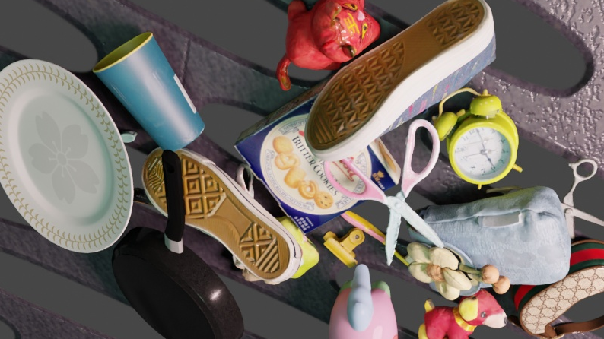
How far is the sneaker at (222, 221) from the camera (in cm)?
86.2
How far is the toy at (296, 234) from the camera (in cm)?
92.0
